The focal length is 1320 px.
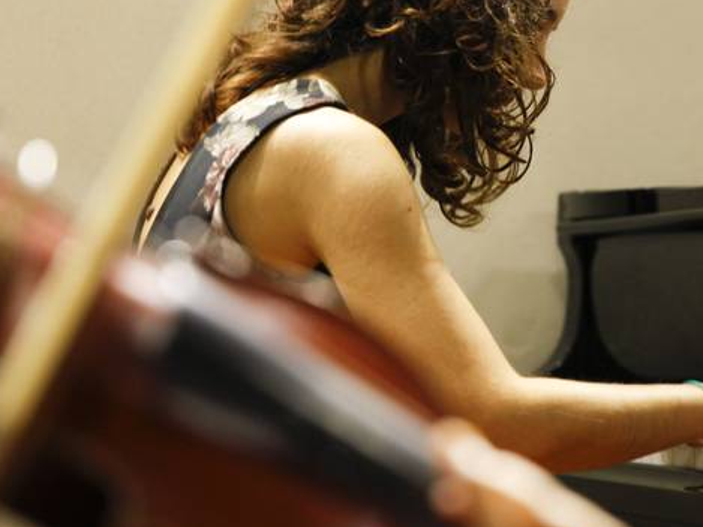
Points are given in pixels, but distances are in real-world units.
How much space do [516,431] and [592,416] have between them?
12 cm

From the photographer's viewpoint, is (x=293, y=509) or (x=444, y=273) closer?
(x=293, y=509)

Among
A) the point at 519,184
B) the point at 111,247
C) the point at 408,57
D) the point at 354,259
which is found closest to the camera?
the point at 111,247

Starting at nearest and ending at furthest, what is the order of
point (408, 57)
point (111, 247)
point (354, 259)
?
1. point (111, 247)
2. point (354, 259)
3. point (408, 57)

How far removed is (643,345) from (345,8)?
0.83 meters

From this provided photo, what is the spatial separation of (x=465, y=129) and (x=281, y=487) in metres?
1.12

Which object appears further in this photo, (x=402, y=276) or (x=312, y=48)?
(x=312, y=48)

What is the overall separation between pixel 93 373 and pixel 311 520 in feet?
0.34

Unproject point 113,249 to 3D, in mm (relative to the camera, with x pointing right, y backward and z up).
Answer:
(-89, -511, 6)

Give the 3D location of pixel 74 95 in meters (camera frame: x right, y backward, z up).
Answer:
(-0.51, -2.50, 0.31)

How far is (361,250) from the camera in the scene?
1.28m

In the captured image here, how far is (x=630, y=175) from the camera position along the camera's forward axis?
294 cm

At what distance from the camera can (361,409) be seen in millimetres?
520

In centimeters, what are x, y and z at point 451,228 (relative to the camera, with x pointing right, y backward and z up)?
(21, -279, 7)

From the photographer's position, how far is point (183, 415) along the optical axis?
0.53 metres

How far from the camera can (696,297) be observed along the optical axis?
1975 millimetres

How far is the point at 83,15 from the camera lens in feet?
8.21

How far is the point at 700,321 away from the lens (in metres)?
1.97

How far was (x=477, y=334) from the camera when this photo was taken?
130 cm

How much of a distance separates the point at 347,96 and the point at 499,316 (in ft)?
4.35

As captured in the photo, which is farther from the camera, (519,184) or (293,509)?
(519,184)

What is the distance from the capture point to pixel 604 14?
2.95 meters

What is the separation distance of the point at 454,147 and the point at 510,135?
0.24 ft
